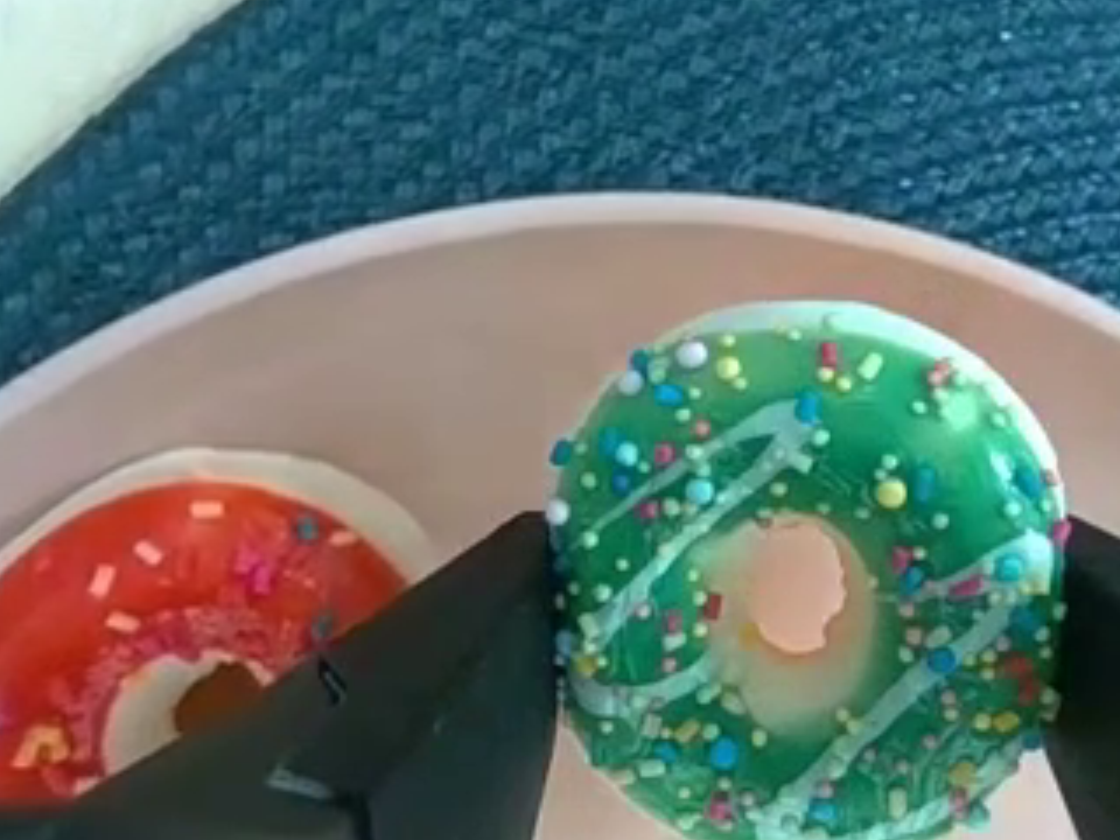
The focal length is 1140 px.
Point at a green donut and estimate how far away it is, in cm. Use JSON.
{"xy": [806, 414], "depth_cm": 9.1}
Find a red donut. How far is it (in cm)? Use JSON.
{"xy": [225, 554], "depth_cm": 10.2}
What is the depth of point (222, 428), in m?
0.109
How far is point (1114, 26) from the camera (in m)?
0.144
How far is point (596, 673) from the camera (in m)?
0.093
